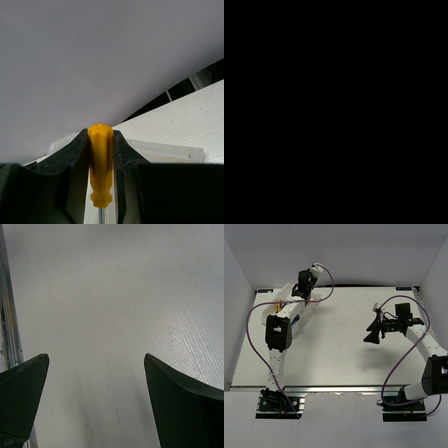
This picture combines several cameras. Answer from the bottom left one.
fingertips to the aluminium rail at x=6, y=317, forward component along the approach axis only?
Approximately 218 mm.
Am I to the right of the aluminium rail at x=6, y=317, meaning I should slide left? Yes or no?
Yes.
